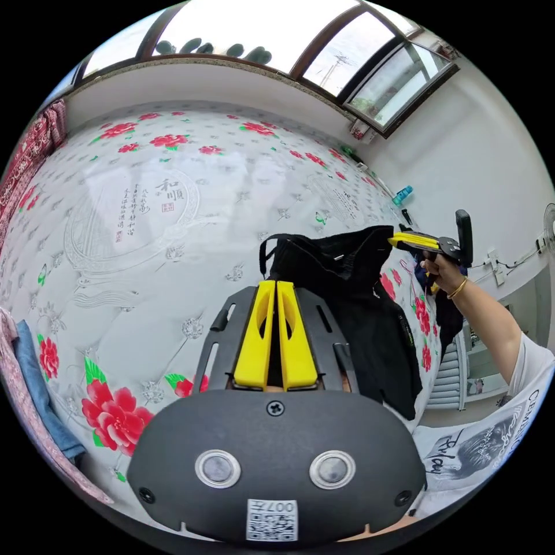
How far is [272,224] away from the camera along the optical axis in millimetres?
372

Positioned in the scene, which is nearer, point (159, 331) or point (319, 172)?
point (159, 331)

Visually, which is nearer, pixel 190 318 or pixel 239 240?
pixel 190 318

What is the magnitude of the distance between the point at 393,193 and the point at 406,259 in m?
0.988

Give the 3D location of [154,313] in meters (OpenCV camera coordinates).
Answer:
(-0.189, 0.047, 0.199)

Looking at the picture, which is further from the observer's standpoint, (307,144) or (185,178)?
(307,144)

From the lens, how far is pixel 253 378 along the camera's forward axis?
61 mm

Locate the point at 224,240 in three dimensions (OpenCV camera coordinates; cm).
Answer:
(-10.8, -8.2, 30.1)

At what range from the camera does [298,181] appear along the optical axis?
524 millimetres

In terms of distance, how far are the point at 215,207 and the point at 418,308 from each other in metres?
0.865

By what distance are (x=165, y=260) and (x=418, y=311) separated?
89.1 cm

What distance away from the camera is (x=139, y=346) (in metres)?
0.171

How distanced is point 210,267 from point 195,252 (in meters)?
0.042

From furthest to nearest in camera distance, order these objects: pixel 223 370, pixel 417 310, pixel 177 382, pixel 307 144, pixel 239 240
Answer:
1. pixel 307 144
2. pixel 417 310
3. pixel 239 240
4. pixel 177 382
5. pixel 223 370

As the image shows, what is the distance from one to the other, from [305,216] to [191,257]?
326mm

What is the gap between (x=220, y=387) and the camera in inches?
2.18

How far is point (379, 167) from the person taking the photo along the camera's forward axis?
1217 mm

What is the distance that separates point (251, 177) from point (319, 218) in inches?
9.55

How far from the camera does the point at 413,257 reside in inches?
30.03

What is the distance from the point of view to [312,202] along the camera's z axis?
493 millimetres

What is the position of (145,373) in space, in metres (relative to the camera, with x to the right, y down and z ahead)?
(-0.190, 0.128, 0.160)

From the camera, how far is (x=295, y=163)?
1.937 feet

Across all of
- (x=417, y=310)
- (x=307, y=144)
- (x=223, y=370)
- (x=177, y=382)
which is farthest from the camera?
(x=307, y=144)
